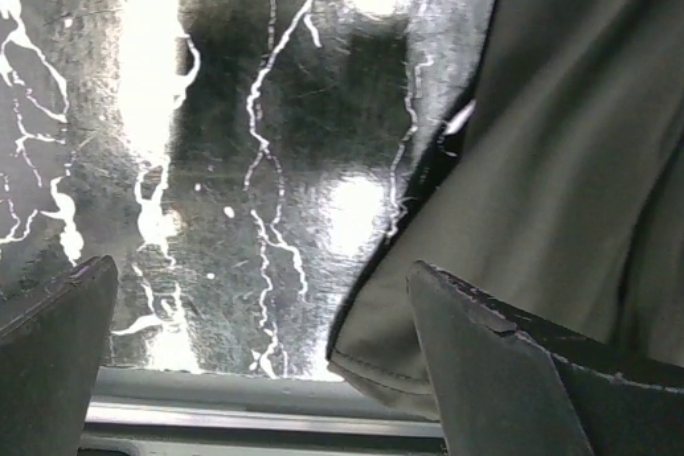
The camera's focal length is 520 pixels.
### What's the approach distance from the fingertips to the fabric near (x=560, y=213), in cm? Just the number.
3.6

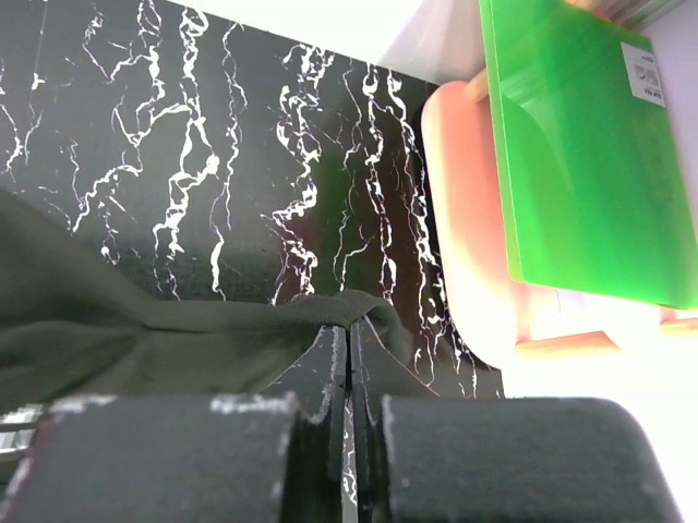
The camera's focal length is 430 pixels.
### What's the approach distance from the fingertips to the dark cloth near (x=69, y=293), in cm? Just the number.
9.9

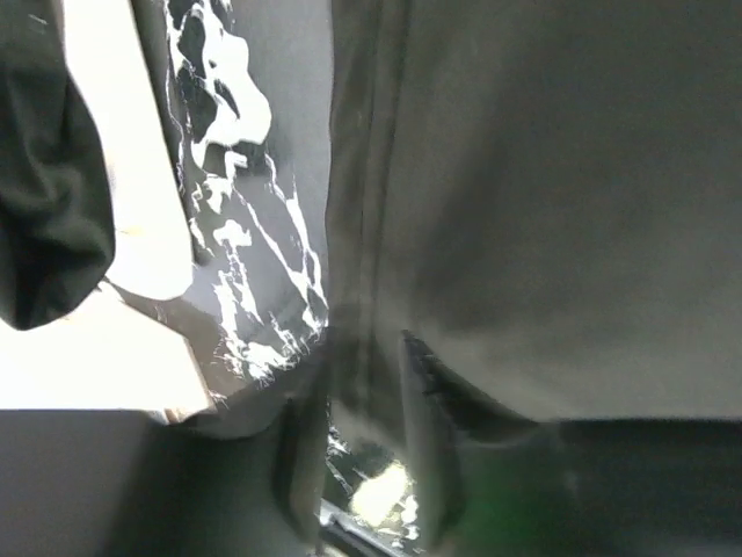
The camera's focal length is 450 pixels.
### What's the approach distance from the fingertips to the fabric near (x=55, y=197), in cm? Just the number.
3.7

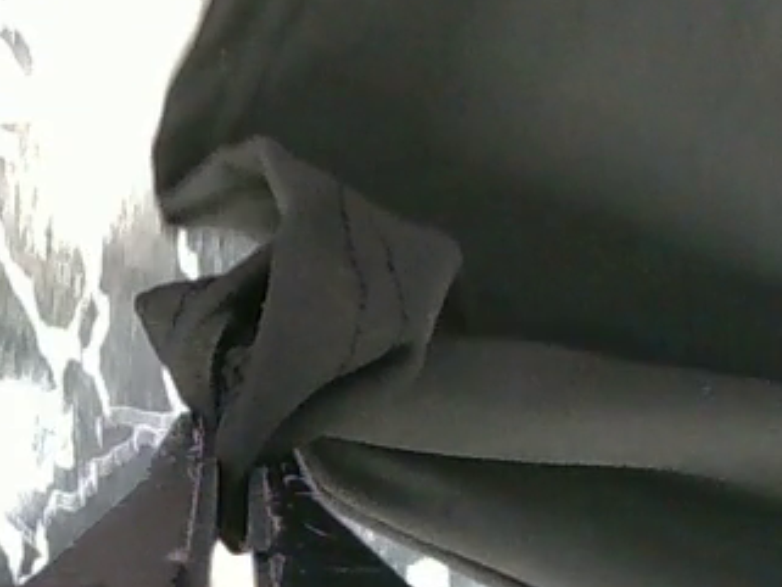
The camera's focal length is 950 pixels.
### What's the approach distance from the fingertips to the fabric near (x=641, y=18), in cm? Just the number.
7.2

